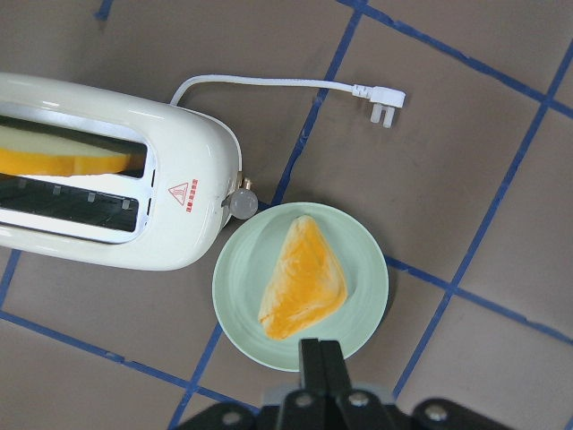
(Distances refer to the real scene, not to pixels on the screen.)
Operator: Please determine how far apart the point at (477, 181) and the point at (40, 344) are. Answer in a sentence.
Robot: The point at (40, 344) lies at a distance from the point at (477, 181) of about 54.6 cm.
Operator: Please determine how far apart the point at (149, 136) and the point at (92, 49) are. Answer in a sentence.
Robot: The point at (92, 49) lies at a distance from the point at (149, 136) of about 20.7 cm.
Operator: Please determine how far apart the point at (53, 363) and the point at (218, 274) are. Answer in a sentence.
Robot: The point at (218, 274) lies at a distance from the point at (53, 363) of about 23.3 cm.
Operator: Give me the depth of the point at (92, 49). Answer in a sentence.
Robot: Along the camera's viewing axis, the point at (92, 49) is 43.4 cm out.
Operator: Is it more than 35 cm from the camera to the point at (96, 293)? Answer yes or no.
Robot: yes
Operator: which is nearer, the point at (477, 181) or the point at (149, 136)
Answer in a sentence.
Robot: Comparing the point at (477, 181) with the point at (149, 136), the nearer to the camera is the point at (149, 136).
